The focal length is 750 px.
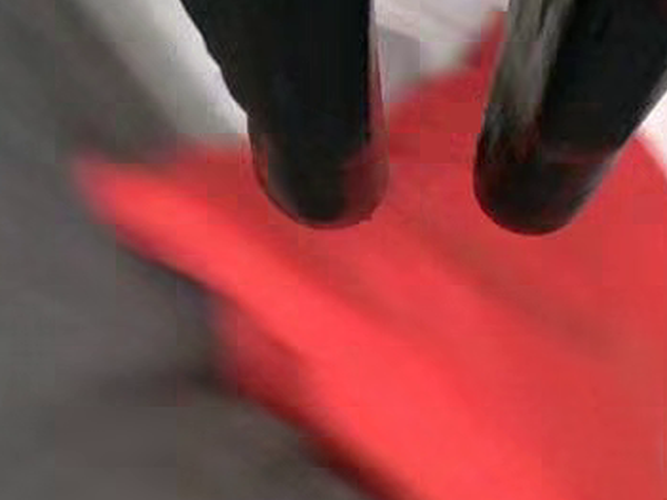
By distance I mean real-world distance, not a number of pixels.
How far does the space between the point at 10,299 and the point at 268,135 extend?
206mm

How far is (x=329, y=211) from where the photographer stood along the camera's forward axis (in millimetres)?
93

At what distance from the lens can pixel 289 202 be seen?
9.1 centimetres

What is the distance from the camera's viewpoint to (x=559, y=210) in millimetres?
92

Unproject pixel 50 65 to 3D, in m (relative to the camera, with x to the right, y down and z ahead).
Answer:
(-0.116, -0.077, 0.328)

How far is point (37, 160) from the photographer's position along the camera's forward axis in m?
0.277

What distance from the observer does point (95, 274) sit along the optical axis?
267mm

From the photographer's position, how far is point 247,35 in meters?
0.062

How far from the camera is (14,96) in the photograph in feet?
0.937

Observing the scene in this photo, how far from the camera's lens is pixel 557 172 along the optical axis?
0.081m

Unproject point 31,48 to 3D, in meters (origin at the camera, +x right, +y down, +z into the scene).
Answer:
(-0.121, -0.081, 0.321)

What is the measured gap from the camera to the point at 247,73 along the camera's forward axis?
66 millimetres

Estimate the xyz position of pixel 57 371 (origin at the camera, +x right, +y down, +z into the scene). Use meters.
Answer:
(-0.085, 0.038, 0.247)
